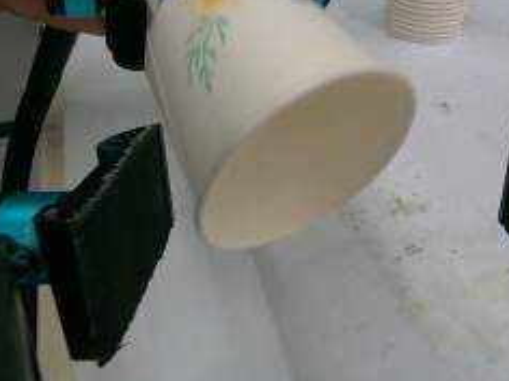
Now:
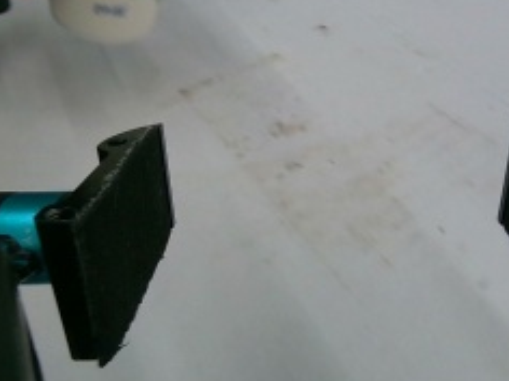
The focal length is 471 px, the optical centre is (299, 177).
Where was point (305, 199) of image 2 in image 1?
[425, 289]
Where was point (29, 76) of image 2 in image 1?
hidden
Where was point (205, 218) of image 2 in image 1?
[318, 292]
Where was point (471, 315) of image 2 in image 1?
out of view
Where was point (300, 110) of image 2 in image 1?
[421, 190]
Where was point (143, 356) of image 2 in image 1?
out of view
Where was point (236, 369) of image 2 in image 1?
out of view
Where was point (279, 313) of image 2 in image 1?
out of view
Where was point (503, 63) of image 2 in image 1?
out of view
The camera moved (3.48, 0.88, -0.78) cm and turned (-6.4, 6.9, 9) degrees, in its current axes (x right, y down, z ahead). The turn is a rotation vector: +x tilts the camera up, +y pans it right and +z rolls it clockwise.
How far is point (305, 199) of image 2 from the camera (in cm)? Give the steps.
In image 1: (425, 289)
Lens distortion: small
With the camera's turn undone = (425, 289) rotated by (6.4, -6.9, -9) degrees = (375, 217)
Parallax in x = 375 - 305 = 70 px
Pixels from centre = 375 - 299 = 76 px
Depth = (focal length * move right - pixels from centre * move ahead) / parallax = (471 * 3.48 - 76 * (-0.78)) / 70 = (1639.08 - (-59.28)) / 70 = 1698.36 / 70 = 24.3 cm
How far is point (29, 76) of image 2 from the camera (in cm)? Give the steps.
In image 1: hidden, so can't triangulate
Depth: about 31.6 cm
